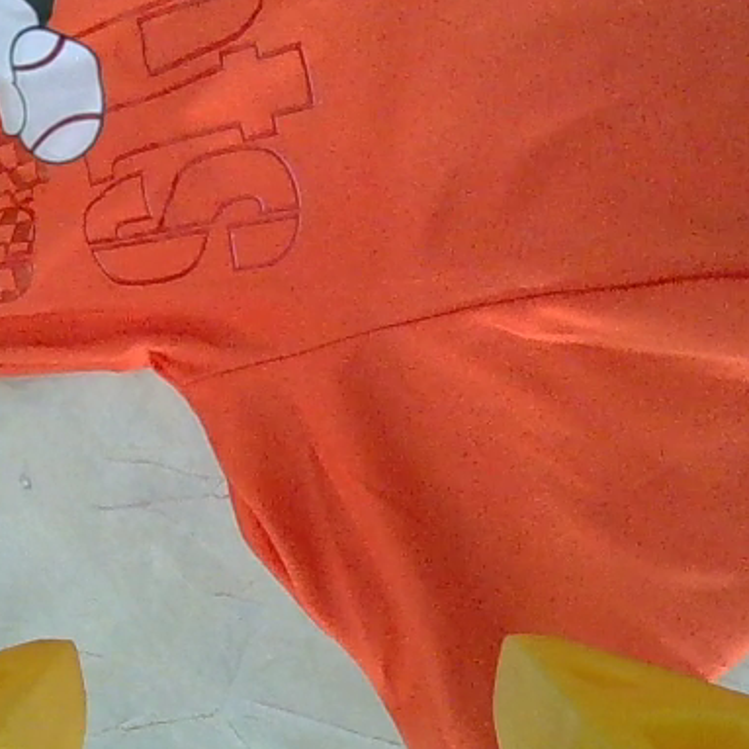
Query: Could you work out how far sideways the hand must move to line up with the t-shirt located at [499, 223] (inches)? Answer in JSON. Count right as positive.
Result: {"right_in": 1.8}
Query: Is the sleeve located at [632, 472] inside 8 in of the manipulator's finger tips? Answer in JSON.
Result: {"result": true}
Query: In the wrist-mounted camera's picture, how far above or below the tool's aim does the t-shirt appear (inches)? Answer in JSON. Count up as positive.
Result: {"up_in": 1.2}
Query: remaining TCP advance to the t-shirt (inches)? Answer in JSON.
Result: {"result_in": 3.8}
